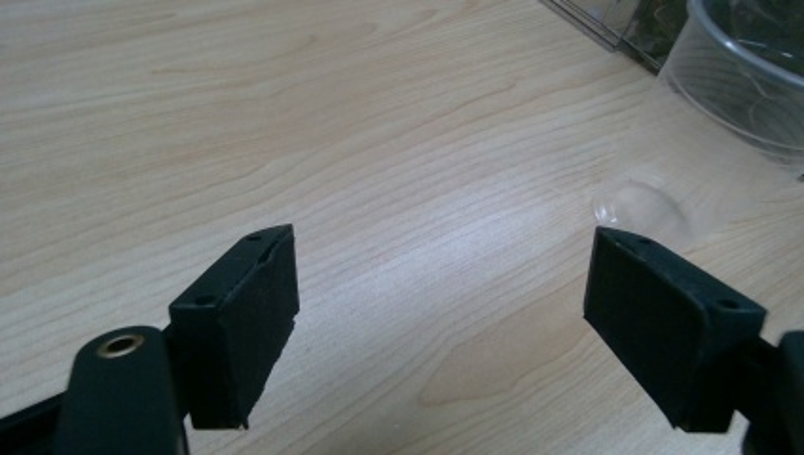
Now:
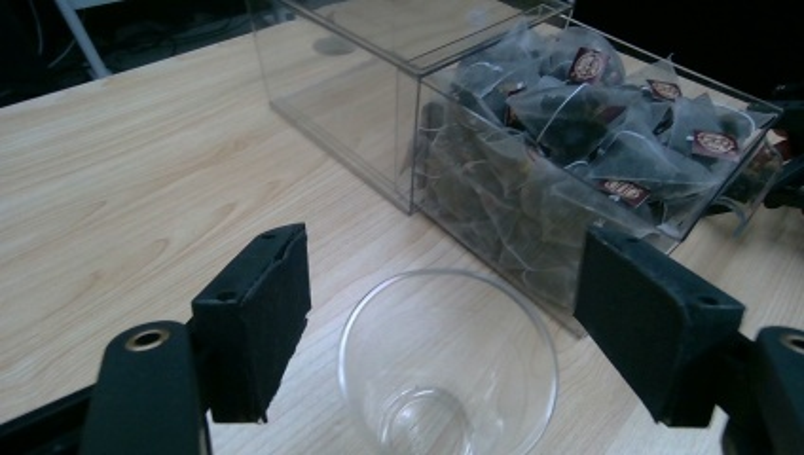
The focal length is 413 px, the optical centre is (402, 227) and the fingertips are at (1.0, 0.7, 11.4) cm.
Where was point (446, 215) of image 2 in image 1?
[661, 48]
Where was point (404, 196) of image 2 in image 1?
[613, 31]
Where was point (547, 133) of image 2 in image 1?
out of view
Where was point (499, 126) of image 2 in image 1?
out of view
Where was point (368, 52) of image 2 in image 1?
out of view
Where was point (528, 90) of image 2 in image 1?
out of view
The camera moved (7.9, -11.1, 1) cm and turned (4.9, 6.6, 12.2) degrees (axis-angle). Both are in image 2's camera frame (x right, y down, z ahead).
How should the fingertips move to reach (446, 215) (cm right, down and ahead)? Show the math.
In image 1: (661, 48)
Lens distortion: small
Corrected for the turn = (661, 48) rotated by (-4.9, -6.6, -12.2) degrees = (556, 56)
Disparity in y = 56 - 215 = -159 px
Pixels from centre = 56 - 227 = -171 px
Depth = (focal length * move down - pixels from centre * move ahead) / disparity = (413 * (-11.1) - (-171) * 1) / (-159) = (-4584.3 - (-171)) / (-159) = -4413.3 / (-159) = 27.8 cm
Right of the camera = (x - centre x) * depth / focal length = (446 - 402) * 27.8 / 413 = 3.0 cm
Down from the camera = (y - centre y) * depth / focal length = (215 - 227) * 27.8 / 413 = -0.8 cm
Offset = (right, down, depth) - fingertips = (3.0, -0.8, 27.8) - (1.0, 0.7, 11.4) = (2.0, -1.5, 16.4) cm
Would the fingertips close on that exact spot? no
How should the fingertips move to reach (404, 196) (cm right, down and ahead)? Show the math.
In image 1: (613, 31)
Lens distortion: small
Corrected for the turn = (613, 31) rotated by (-4.9, -6.6, -12.2) degrees = (512, 48)
Disparity in y = 48 - 196 = -148 px
Pixels from centre = 48 - 227 = -179 px
Depth = (focal length * move down - pixels from centre * move ahead) / disparity = (413 * (-11.1) - (-179) * 1) / (-148) = (-4584.3 - (-179)) / (-148) = -4405.3 / (-148) = 29.8 cm
Right of the camera = (x - centre x) * depth / focal length = (404 - 402) * 29.8 / 413 = 0.1 cm
Down from the camera = (y - centre y) * depth / focal length = (196 - 227) * 29.8 / 413 = -2.2 cm
Offset = (right, down, depth) - fingertips = (0.1, -2.2, 29.8) - (1.0, 0.7, 11.4) = (-0.9, -2.9, 18.4) cm
Would the fingertips close on that exact spot? no
